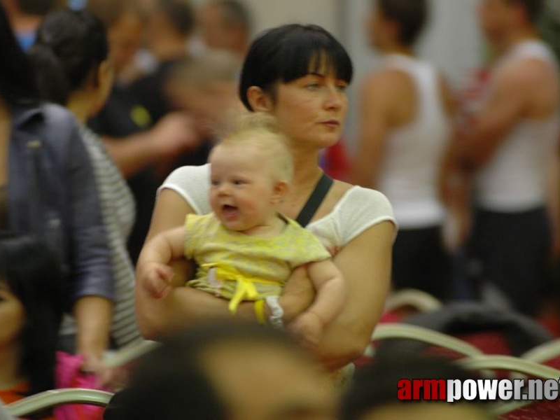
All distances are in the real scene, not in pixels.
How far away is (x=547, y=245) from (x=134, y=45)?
2098 millimetres

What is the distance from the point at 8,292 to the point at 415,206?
5.00 metres

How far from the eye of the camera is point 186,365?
317 cm

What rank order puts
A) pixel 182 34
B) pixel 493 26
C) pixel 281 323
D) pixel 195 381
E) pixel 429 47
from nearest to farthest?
1. pixel 195 381
2. pixel 281 323
3. pixel 493 26
4. pixel 182 34
5. pixel 429 47

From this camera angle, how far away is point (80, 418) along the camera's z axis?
6062 mm

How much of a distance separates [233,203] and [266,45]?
59cm

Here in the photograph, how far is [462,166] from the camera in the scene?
12.0 metres

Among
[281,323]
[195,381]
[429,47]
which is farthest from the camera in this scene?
[429,47]

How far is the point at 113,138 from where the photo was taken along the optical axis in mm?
10437

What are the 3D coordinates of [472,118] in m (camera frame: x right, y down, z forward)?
(0.89, -0.42, 12.04)

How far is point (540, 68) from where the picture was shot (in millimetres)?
11431

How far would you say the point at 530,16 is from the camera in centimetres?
1158

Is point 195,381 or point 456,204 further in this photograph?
point 456,204

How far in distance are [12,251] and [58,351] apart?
1.61 feet

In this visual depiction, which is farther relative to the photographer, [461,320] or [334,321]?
[461,320]

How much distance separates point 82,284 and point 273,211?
1910mm

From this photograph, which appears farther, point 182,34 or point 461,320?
point 182,34

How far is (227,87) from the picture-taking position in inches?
420

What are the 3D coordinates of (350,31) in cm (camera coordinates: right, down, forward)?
(47, -119, 1730)

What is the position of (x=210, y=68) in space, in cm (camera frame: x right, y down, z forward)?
(-29, -59, 1079)

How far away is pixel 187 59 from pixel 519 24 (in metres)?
1.51

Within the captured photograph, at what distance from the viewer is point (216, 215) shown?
550 centimetres

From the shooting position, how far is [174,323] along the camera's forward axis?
5449 mm
